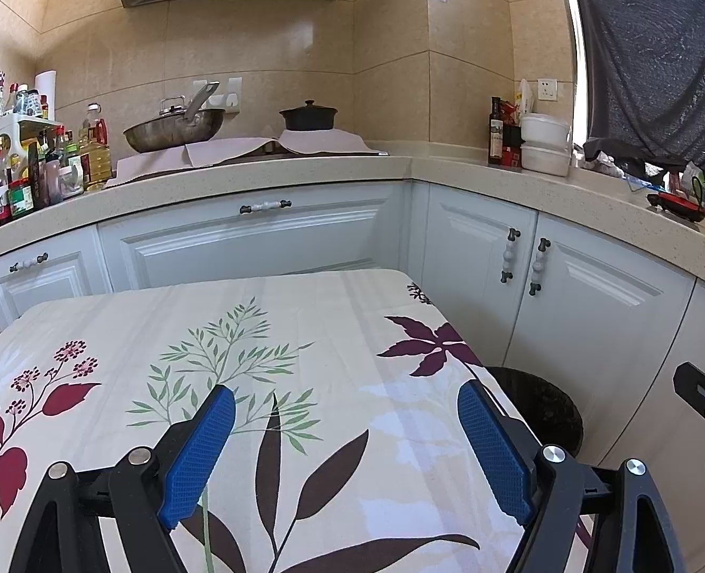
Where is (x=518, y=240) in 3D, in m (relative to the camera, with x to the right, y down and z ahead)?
(0.343, -0.099, 0.608)

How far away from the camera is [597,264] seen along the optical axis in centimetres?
45.7

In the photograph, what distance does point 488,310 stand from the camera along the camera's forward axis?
2.375 ft

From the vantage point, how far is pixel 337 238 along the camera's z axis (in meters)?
0.83

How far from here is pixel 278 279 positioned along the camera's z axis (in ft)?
1.70

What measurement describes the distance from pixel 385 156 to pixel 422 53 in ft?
1.43

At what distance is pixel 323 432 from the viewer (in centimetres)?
23.9

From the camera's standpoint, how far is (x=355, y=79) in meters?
1.20

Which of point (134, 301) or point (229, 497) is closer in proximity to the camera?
point (229, 497)

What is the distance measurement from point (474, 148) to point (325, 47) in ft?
2.48

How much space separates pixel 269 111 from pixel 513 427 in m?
1.32

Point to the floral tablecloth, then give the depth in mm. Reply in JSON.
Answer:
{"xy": [214, 349], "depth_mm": 339}

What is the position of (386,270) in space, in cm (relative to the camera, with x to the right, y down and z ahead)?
(5.8, -2.7, 55.0)

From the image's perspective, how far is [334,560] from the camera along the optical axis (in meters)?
0.14

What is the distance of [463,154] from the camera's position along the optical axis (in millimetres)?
982

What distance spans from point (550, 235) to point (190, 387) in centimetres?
63.3

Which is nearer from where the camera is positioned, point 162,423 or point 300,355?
point 162,423
